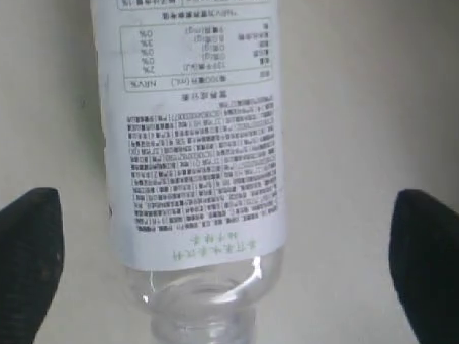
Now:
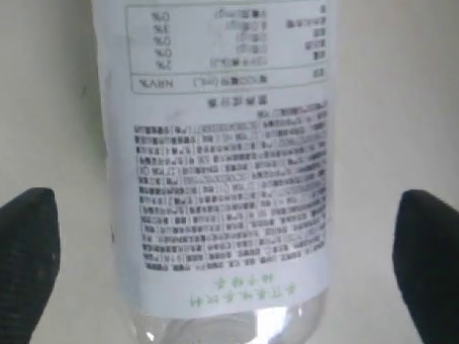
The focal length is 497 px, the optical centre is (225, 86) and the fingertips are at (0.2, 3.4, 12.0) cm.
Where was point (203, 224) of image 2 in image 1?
[181, 192]
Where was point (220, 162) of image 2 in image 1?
[193, 142]
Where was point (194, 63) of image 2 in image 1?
[171, 67]
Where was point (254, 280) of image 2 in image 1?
[222, 237]
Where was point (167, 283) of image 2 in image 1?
[154, 241]
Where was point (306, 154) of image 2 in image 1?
[258, 136]
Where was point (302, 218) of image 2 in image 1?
[257, 186]
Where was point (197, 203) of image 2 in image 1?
[176, 176]
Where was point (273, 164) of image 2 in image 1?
[233, 143]
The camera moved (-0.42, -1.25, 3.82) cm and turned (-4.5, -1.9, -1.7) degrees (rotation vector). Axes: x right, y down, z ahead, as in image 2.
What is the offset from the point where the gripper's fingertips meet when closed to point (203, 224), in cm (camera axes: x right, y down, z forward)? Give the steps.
Match in image 1: (181, 192)
Lens distortion: small
Without the rotation = (181, 192) rotated by (4.5, 1.9, 1.7) degrees = (196, 150)
Shift in y = 150 - 224 = -74 px
Pixels from centre = 150 - 86 = 64 px
Depth = (focal length × move down - pixels from centre × move ahead) / shift = (497 × (-1.25) - 64 × 3.82) / (-74) = (-621.25 - 244.48) / (-74) = -865.73 / (-74) = 11.7 cm
Right of the camera = (x - centre x) × depth / focal length = (203 - 225) × 11.7 / 497 = -0.5 cm
Down from the camera = (y - centre y) × depth / focal length = (224 - 86) × 11.7 / 497 = 3.2 cm
Offset = (right, down, depth) - fingertips = (-0.5, 3.2, 11.7) - (0.2, 3.4, 12.0) = (-0.7, -0.2, -0.3) cm
Between the fingers? yes
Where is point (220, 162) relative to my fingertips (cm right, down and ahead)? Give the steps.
Match in image 1: (193, 142)
Lens distortion: small
Without the rotation = (193, 142) rotated by (4.5, 1.9, 1.7) degrees = (209, 102)
Shift in y = 102 - 162 = -60 px
Pixels from centre = 102 - 86 = 16 px
Depth = (focal length × move down - pixels from centre × move ahead) / shift = (497 × (-1.25) - 16 × 3.82) / (-60) = (-621.25 - 61.12) / (-60) = -682.37 / (-60) = 11.4 cm
Right of the camera = (x - centre x) × depth / focal length = (220 - 225) × 11.4 / 497 = -0.1 cm
Down from the camera = (y - centre y) × depth / focal length = (162 - 86) × 11.4 / 497 = 1.7 cm
Offset = (right, down, depth) - fingertips = (-0.1, 1.7, 11.4) - (0.2, 3.4, 12.0) = (-0.3, -1.7, -0.6) cm
Between the fingers? maybe
